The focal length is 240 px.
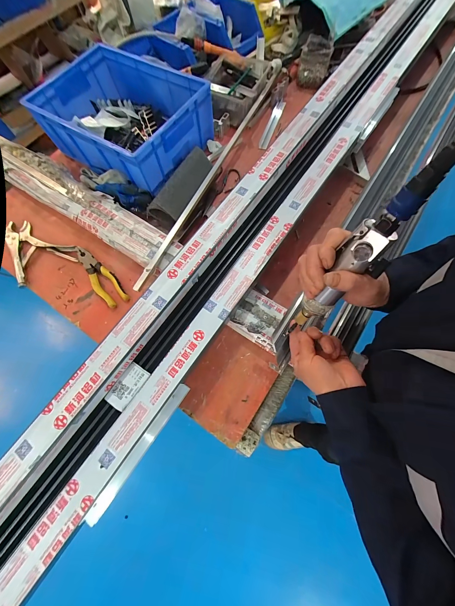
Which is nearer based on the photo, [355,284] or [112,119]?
[355,284]

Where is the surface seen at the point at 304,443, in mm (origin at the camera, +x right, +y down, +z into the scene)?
(334, 611, 1031)

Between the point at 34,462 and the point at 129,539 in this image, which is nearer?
the point at 34,462

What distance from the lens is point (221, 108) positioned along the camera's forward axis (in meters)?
0.72

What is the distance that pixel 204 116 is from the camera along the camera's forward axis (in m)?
0.62

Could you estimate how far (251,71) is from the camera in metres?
0.72

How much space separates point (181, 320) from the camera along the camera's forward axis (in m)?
0.42

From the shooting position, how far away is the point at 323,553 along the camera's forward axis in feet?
3.51

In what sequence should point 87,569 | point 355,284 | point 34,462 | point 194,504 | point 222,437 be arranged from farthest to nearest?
point 194,504
point 87,569
point 222,437
point 34,462
point 355,284

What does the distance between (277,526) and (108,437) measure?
4.378 feet

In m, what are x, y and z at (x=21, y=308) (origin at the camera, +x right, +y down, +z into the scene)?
(-1.435, 0.036, 1.650)

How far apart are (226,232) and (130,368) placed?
29.2cm

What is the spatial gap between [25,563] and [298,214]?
2.242ft

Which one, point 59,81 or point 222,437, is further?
point 59,81

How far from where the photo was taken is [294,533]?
1.16 metres

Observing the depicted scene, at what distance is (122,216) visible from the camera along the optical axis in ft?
1.87

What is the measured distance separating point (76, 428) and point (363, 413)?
384 mm

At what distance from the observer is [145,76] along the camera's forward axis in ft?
2.16

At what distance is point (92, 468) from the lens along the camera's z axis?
0.34 metres

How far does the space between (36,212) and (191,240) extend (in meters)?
0.53

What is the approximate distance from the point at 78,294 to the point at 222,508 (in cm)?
144.2

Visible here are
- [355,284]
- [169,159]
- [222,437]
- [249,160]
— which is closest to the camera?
[355,284]

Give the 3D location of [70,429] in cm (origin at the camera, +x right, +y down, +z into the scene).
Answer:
(-22.5, 18.1, 33.9)
